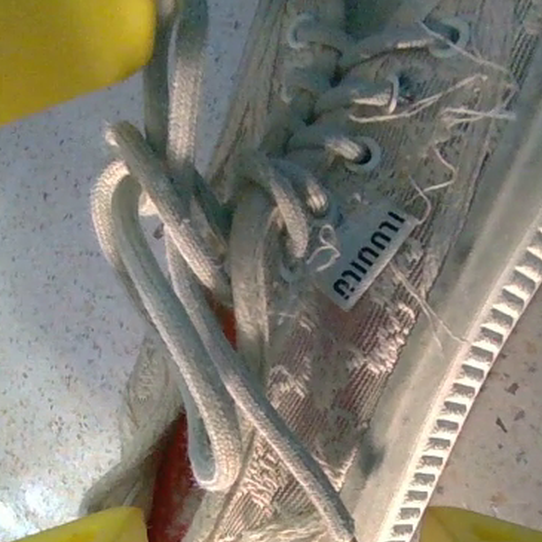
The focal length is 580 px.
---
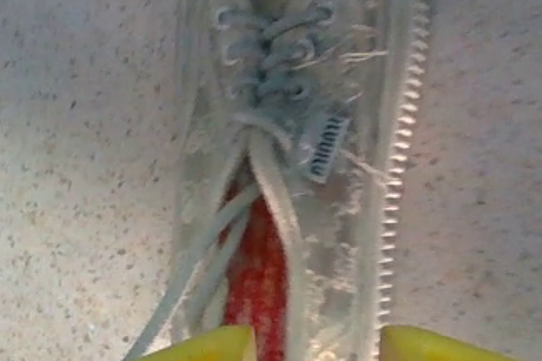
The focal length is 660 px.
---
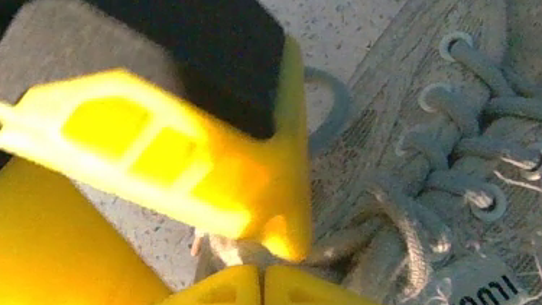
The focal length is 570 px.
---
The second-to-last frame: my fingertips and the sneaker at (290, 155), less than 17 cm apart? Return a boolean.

true

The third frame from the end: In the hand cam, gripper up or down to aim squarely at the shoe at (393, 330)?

up

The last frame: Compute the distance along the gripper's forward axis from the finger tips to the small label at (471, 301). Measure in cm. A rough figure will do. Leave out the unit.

2

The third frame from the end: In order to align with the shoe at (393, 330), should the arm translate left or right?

right

